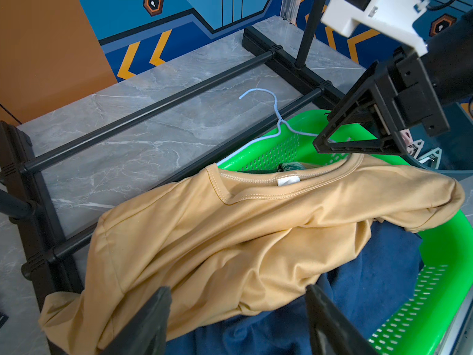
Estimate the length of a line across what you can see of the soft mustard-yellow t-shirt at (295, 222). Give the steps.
Physical size ~ 40.7 cm
Edge pixels: (85, 282), (450, 178)
Apparent size = sqrt((450 - 85)**2 + (282 - 178)**2) = 380 px
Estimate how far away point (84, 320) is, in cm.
17.3
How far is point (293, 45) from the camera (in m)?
0.587
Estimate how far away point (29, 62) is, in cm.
36.5
